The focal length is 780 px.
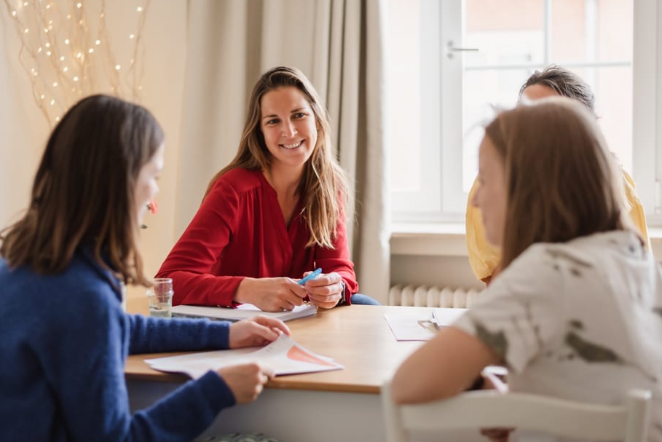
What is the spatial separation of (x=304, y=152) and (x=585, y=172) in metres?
1.28

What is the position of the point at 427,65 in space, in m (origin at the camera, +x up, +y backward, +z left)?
(0.62, -3.13, -0.39)

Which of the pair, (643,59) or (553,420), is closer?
(553,420)

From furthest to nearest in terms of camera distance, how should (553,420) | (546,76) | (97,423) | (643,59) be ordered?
(643,59), (546,76), (97,423), (553,420)

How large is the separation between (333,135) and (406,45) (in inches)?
20.7

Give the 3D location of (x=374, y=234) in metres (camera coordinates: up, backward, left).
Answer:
(-0.05, -2.93, -0.16)

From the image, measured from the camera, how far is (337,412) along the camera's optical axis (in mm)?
1356

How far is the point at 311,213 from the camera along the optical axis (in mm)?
2285

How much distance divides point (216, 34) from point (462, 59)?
992mm

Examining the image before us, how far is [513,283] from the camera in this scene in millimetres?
1046

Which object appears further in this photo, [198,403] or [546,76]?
[546,76]

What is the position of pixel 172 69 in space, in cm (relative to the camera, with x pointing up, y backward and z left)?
(63, -325, 66)

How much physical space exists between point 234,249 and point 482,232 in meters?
0.70

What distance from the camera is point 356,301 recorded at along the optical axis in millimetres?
2247

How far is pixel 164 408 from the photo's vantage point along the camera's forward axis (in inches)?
49.2

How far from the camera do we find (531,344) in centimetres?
104

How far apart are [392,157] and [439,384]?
7.50 ft

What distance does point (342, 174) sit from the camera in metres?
2.46

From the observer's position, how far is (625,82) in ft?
9.87

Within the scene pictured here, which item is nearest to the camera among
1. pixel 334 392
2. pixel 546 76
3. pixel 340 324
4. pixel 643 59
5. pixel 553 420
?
pixel 553 420

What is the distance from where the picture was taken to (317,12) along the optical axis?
2.97m

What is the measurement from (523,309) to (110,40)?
106 inches

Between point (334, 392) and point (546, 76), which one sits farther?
point (546, 76)
